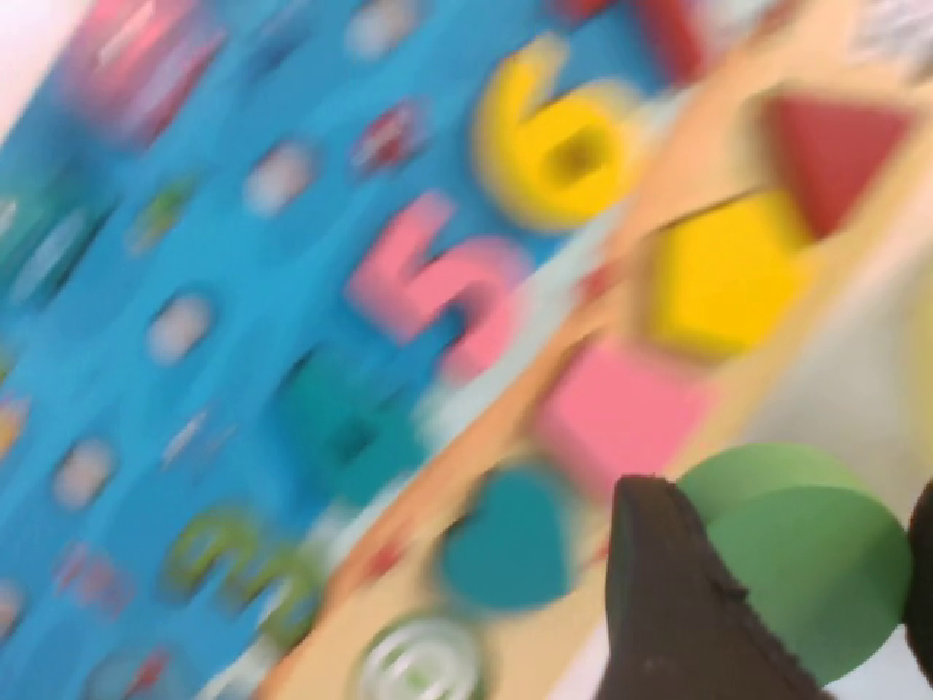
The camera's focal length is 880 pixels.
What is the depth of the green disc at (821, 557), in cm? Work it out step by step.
Actual size ≈ 3.4 cm
Edges: (743, 446), (881, 643)
Size in the image = √((881 − 743)² + (643 − 446)²) = 241 px
Distance from the camera = focal length × actual size / size in the image = 880 × 3.4 / 241 = 12.4 cm
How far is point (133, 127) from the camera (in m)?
0.21
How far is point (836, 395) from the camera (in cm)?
22.1
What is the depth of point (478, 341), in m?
0.21
